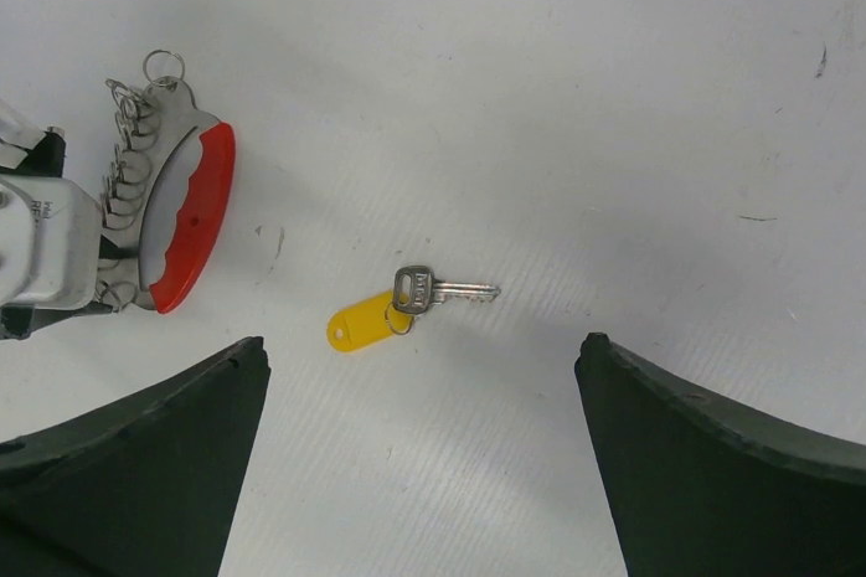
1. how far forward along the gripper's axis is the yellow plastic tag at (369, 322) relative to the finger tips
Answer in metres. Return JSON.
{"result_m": 0.079}
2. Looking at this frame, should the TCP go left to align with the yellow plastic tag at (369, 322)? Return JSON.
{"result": true}
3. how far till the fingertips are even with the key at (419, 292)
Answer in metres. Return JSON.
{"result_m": 0.086}
